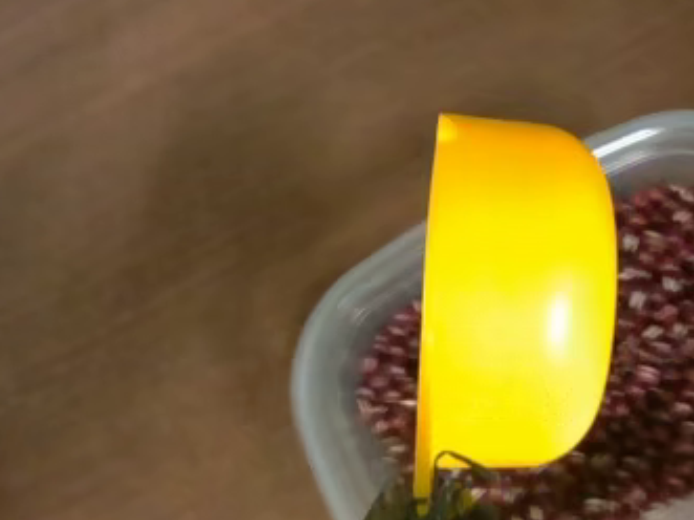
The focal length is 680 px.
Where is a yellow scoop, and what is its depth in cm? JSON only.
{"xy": [518, 246], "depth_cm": 10.6}
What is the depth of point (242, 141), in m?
0.291
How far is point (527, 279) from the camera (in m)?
0.105
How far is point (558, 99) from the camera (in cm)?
28.0
